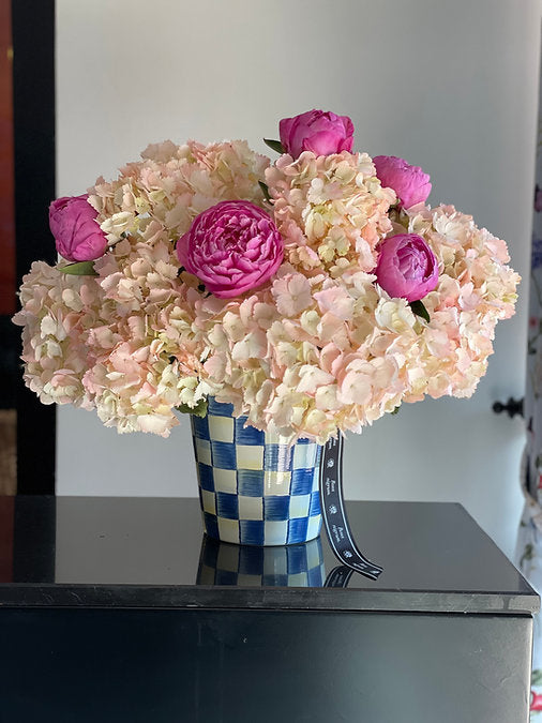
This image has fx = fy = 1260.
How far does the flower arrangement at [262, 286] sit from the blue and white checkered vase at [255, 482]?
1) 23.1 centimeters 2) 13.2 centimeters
1)
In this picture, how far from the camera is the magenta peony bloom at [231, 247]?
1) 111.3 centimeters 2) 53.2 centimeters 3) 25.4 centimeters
1)
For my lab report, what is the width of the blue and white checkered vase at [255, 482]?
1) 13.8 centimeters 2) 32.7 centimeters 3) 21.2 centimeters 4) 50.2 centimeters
1)
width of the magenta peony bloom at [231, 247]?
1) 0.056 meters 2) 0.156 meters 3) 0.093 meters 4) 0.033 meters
3)
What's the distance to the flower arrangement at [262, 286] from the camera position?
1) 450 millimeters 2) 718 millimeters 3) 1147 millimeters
3)
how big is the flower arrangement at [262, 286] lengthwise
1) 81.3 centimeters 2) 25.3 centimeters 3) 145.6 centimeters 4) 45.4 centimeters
4)
